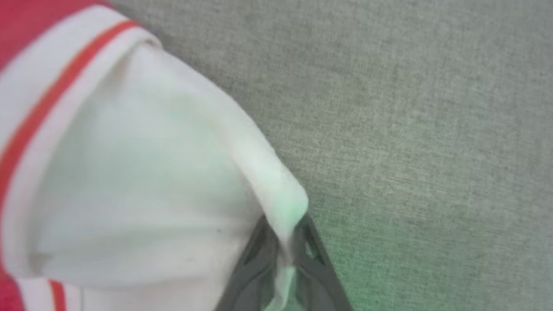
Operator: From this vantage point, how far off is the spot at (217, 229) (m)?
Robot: 0.09 metres.
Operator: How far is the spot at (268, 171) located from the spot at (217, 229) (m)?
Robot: 0.03 metres.
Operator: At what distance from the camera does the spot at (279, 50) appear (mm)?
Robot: 109 millimetres.
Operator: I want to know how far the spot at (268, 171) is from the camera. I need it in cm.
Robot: 9 centimetres.
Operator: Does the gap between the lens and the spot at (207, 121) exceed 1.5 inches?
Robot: Yes.
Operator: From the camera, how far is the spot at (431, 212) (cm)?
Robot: 11 centimetres.
